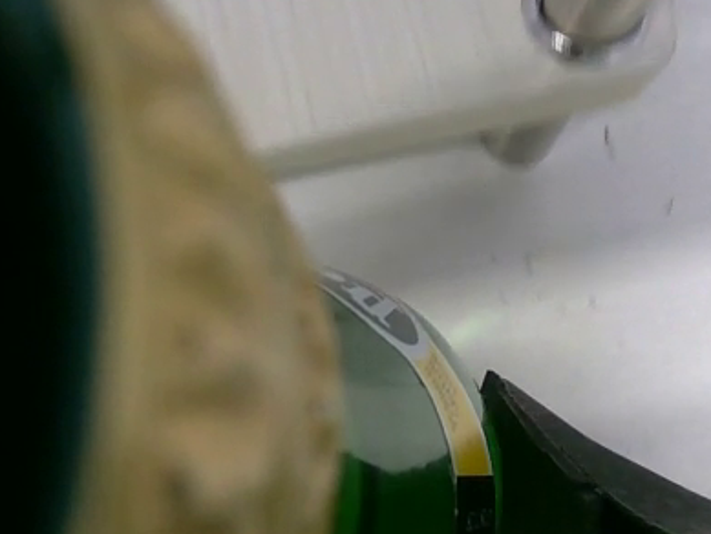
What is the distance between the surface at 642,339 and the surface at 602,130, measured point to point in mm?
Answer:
about 70 millimeters
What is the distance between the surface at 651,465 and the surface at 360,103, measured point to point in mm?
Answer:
about 138 millimeters
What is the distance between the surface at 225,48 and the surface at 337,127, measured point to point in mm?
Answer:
about 33 millimeters
